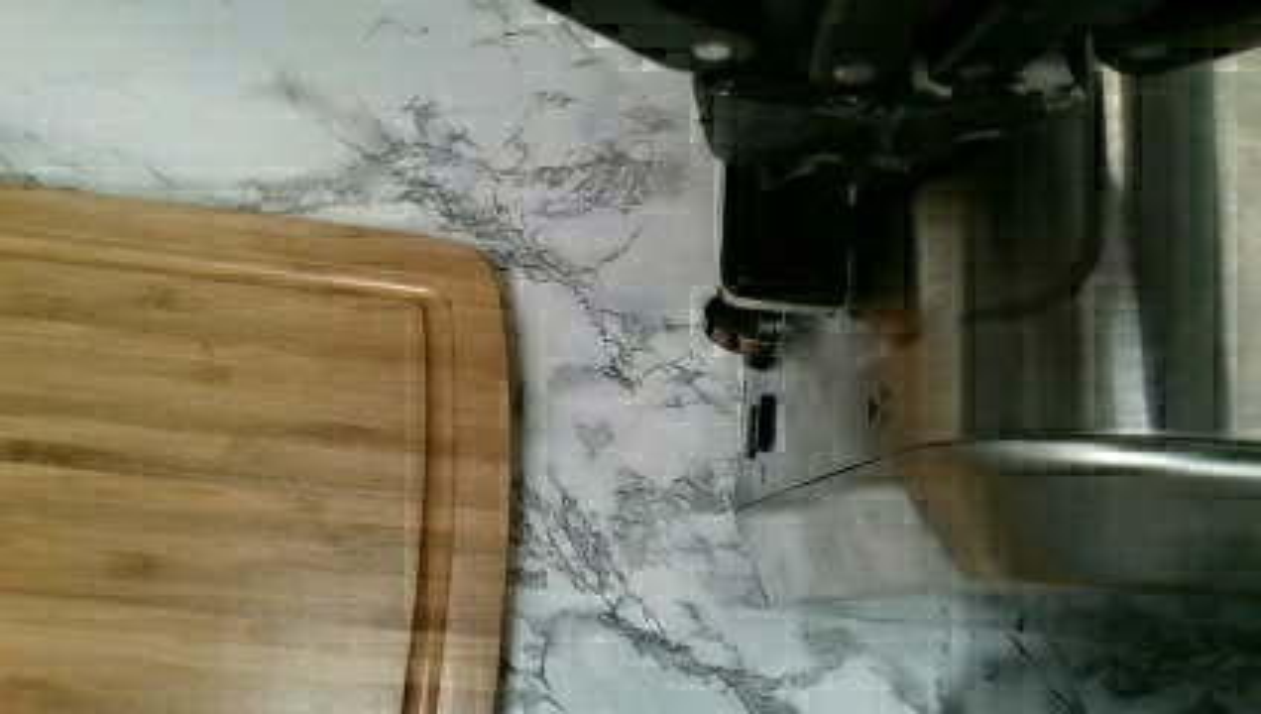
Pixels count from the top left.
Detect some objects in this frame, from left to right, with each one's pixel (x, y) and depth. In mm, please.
1. wooden cutting board: [248, 462], 277 mm
2. stainless steel toaster: [1063, 388], 141 mm

